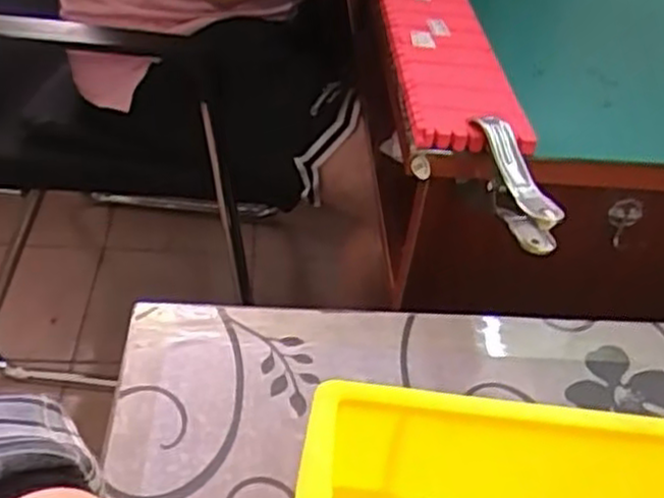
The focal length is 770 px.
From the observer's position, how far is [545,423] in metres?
0.36

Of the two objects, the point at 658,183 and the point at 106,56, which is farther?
the point at 106,56

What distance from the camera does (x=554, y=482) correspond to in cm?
37.8

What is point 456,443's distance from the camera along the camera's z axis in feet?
1.19

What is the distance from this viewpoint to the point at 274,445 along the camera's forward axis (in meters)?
0.42

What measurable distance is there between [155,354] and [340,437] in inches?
5.96

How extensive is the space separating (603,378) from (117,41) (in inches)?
27.01

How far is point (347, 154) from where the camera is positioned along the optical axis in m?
0.88

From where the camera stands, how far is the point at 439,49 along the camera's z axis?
60.6cm

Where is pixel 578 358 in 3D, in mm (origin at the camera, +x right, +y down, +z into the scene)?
(154, 69, 486)

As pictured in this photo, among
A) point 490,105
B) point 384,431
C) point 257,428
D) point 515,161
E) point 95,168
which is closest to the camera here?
point 384,431

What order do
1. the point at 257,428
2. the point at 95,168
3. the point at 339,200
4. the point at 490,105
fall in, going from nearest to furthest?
the point at 257,428 → the point at 490,105 → the point at 339,200 → the point at 95,168

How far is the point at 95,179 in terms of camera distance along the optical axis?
1.11m

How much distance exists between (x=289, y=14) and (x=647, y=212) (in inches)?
22.89

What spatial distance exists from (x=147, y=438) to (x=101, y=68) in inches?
26.76

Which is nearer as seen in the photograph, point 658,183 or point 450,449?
point 450,449

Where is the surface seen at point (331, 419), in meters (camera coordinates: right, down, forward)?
(0.000, 0.079, 0.357)

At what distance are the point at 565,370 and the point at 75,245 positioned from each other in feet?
4.26

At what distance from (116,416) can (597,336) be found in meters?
0.30

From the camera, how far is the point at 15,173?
1.15m

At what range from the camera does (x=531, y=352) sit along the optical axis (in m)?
0.49

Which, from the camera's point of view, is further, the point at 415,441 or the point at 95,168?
the point at 95,168

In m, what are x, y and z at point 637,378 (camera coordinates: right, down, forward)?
(0.187, 0.079, 0.478)
